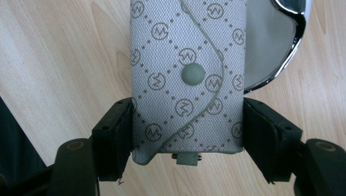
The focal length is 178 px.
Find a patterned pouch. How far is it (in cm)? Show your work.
Location: (188, 77)
Edge pixels: (132, 82), (243, 82)
Span in the image = 243 − 132 = 111 px
True span ≈ 5.5 cm
Depth = focal length × true span ÷ span in the image = 178 × 5.5 ÷ 111 = 8.8 cm
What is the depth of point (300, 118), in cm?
27.1
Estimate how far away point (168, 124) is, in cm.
8.7
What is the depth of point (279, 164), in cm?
6.9
